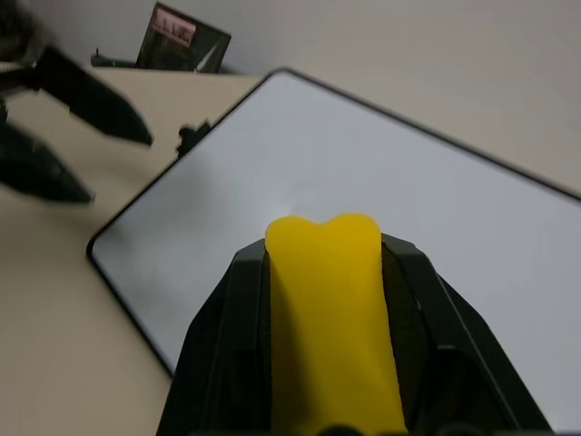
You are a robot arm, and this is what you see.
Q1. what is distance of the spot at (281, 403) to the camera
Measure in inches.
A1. The spot at (281, 403) lies at roughly 3.0 inches from the camera.

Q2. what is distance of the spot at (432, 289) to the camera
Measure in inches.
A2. The spot at (432, 289) lies at roughly 2.8 inches from the camera.

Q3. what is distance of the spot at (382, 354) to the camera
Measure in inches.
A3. The spot at (382, 354) lies at roughly 3.1 inches from the camera.

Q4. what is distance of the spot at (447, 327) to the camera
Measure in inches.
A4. The spot at (447, 327) lies at roughly 2.5 inches from the camera.

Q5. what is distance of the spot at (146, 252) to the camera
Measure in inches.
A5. The spot at (146, 252) lies at roughly 9.0 inches from the camera.

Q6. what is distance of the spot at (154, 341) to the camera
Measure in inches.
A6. The spot at (154, 341) lies at roughly 7.9 inches from the camera.

